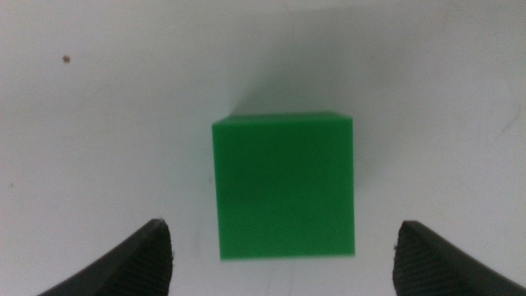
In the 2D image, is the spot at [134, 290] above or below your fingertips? below
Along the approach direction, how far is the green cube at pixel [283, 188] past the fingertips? 0.023 meters
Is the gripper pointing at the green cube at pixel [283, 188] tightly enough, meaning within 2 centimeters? yes
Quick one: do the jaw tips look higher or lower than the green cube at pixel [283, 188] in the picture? lower
